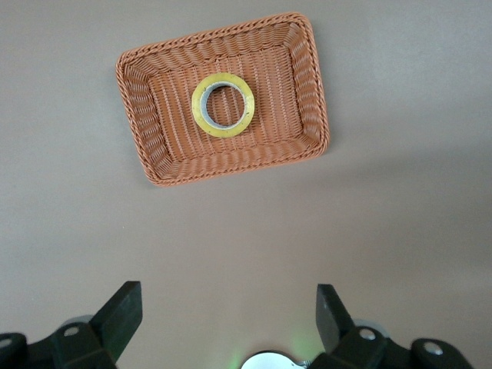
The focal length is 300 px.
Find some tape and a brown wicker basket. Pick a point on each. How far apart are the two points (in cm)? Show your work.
Tape: at (219, 80), depth: about 51.6 cm
Brown wicker basket: at (270, 51), depth: about 54.9 cm
Gap in the image plane: about 11.2 cm
Depth gap = 54.9 - 51.6 = 3.3 cm
Total distance = sqrt(gap in the image plane^2 + depth gap^2) = sqrt(11.2^2 + 3.3^2) = 11.7 cm
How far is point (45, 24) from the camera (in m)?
0.554
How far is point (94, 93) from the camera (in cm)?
58.1
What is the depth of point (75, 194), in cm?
63.2
